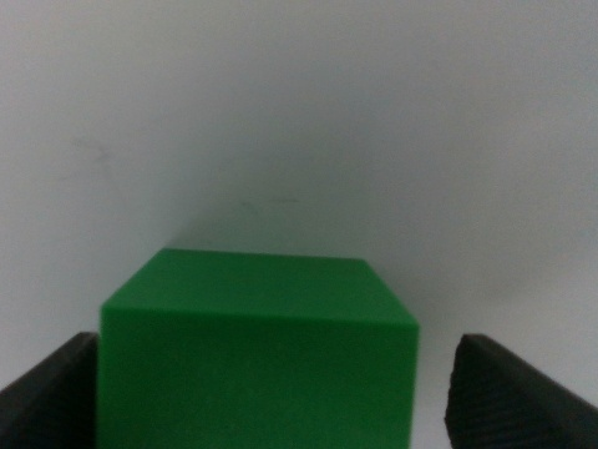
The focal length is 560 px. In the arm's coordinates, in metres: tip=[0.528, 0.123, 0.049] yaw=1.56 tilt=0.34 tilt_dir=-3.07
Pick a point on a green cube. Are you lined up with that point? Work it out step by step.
Green cube: pixel (261, 349)
Where the gripper would land: (275, 379)
Error right in the image: about -0.002 m
Error up in the image: about 0.013 m
Image right, in the arm's axes = (cos(yaw), sin(yaw)) = (cos(1.56), sin(1.56)) = (0.011, 1.000)
Image up, in the arm's axes = (-sin(yaw), cos(yaw)) = (-1.000, 0.011)
Move = error right * image right + error up * image up = -0.002 * (0.011, 1.000) + 0.013 * (-1.000, 0.011) = (-0.013, -0.002) m
Goal = tip + move = (0.528, 0.123) + (-0.013, -0.002) = (0.515, 0.121) m
Distance to move = sqrt((-0.013)^2 + (-0.002)^2) = 0.013 m
Lined up (within 0.02 m)? 0.013 < 0.02, so yes
